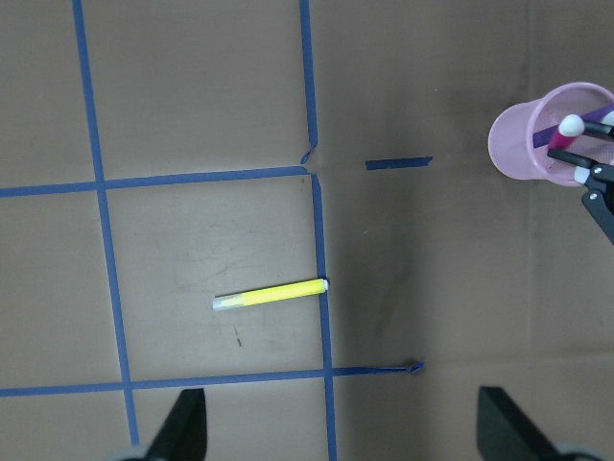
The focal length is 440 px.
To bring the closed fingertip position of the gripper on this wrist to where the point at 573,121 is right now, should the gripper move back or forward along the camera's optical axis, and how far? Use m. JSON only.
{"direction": "forward", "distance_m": 0.181}

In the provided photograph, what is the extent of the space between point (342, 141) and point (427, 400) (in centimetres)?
32.1

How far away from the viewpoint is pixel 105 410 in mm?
533

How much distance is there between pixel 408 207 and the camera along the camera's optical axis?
1.634ft

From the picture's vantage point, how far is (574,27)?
0.471 metres

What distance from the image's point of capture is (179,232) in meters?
0.502

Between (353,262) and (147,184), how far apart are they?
0.247 metres

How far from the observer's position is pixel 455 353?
523mm

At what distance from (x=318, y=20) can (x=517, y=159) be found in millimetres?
249

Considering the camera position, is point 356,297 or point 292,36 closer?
point 292,36

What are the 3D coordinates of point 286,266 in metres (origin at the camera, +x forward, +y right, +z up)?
(0.507, -0.028, -0.042)

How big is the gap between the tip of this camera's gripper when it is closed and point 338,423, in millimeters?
414

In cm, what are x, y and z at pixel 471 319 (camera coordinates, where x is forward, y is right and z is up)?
(51.7, 18.7, -10.4)

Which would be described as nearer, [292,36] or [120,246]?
[292,36]

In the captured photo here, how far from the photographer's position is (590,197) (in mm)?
320

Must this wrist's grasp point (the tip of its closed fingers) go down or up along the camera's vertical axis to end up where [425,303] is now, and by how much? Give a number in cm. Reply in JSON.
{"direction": "down", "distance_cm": 2.6}

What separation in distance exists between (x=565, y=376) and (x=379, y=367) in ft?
0.730

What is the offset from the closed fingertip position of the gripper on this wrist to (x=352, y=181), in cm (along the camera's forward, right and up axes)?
(33.3, 3.4, 11.2)

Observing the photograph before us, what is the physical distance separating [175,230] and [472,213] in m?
0.336

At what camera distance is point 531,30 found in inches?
18.55

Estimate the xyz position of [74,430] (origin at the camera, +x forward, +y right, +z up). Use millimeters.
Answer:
(536, -287, -244)

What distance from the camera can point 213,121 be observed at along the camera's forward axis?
0.484 metres

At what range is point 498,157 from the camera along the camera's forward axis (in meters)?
0.468

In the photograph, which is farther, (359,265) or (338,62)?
(359,265)

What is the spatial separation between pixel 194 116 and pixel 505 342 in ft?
1.440
